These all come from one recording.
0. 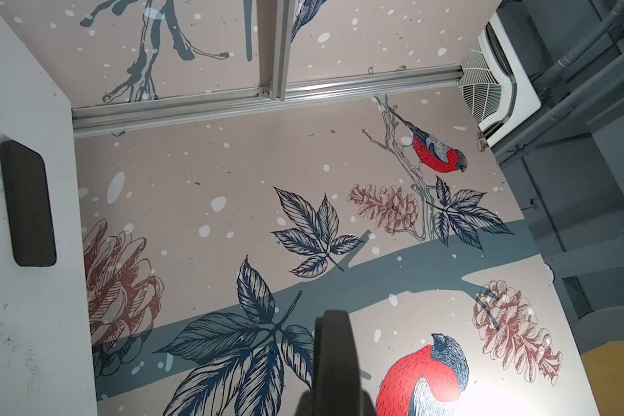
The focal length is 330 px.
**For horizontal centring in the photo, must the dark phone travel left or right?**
Right

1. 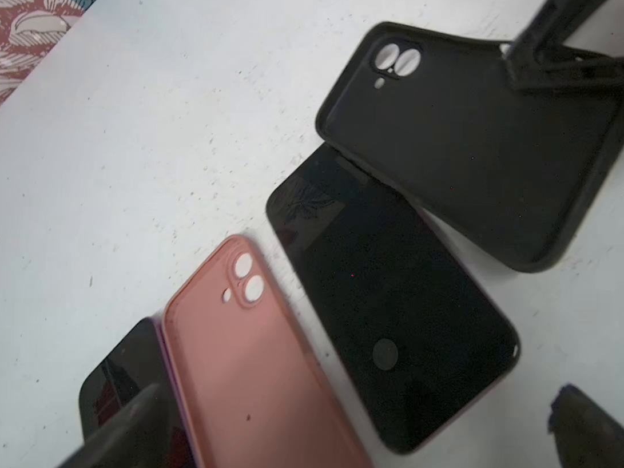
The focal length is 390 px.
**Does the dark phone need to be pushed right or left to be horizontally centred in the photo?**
Left

